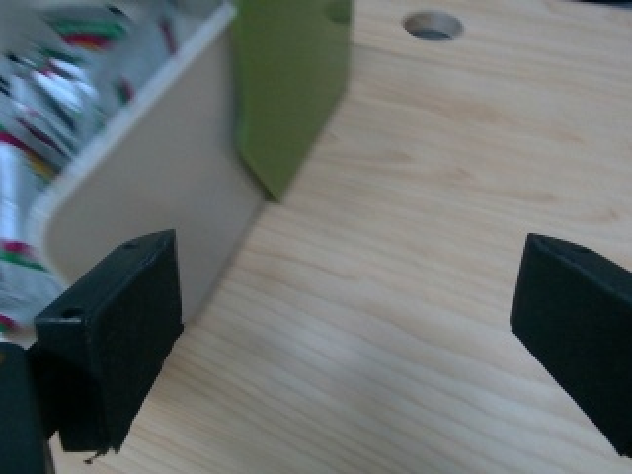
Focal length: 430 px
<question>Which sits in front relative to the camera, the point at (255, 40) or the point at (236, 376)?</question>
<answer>the point at (255, 40)</answer>
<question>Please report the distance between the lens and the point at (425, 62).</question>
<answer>33.2 centimetres</answer>
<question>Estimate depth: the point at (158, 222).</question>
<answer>14.8 centimetres</answer>
